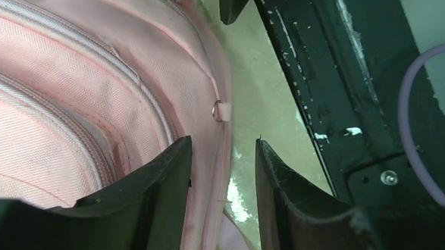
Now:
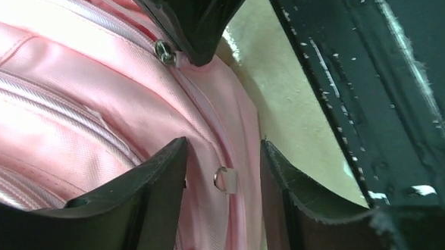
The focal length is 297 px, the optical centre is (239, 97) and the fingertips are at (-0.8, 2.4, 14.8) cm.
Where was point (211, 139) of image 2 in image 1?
[211, 75]
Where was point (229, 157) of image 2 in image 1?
[224, 92]
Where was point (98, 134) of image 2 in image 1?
[110, 61]
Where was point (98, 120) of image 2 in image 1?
[110, 49]
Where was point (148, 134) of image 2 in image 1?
[157, 66]
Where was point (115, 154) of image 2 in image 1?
[126, 81]
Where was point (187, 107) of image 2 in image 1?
[192, 47]
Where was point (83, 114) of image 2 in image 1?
[95, 42]
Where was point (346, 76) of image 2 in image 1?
[302, 40]
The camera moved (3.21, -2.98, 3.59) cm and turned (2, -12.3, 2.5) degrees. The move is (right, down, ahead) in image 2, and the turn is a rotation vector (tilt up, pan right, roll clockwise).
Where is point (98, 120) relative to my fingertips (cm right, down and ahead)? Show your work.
Match in image 1: (110, 49)
Lens distortion: small
Without the rotation = (110, 49) rotated by (-2, 12.3, -2.5) degrees = (179, 66)
Disparity in x = 179 - 98 = 81 px
Pixels from centre = 179 - 239 = -60 px
Depth = (focal length * move right - pixels from centre * move ahead) / disparity = (297 * 3.21 - (-60) * 3.59) / 81 = (953.37 - (-215.4)) / 81 = 1168.77 / 81 = 14.4 cm
Right of the camera = (x - centre x) * depth / focal length = (98 - 239) * 14.4 / 297 = -6.8 cm
Down from the camera = (y - centre y) * depth / focal length = (120 - 97) * 14.4 / 297 = 1.1 cm
Offset = (right, down, depth) - fingertips = (-6.8, 1.1, 14.4) - (-0.8, 2.4, 14.8) = (-6.0, -1.3, -0.4) cm
Between the fingers? no
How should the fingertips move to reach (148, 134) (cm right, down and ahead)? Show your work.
Match in image 1: (157, 66)
Lens distortion: small
Without the rotation = (157, 66) rotated by (-2, 12.3, -2.5) degrees = (222, 79)
Disparity in x = 222 - 148 = 74 px
Pixels from centre = 222 - 239 = -17 px
Depth = (focal length * move right - pixels from centre * move ahead) / disparity = (297 * 3.21 - (-17) * 3.59) / 74 = (953.37 - (-61.03)) / 74 = 1014.4 / 74 = 13.7 cm
Right of the camera = (x - centre x) * depth / focal length = (148 - 239) * 13.7 / 297 = -4.2 cm
Down from the camera = (y - centre y) * depth / focal length = (134 - 97) * 13.7 / 297 = 1.7 cm
Offset = (right, down, depth) - fingertips = (-4.2, 1.7, 13.7) - (-0.8, 2.4, 14.8) = (-3.4, -0.7, -1.1) cm
Between the fingers? maybe
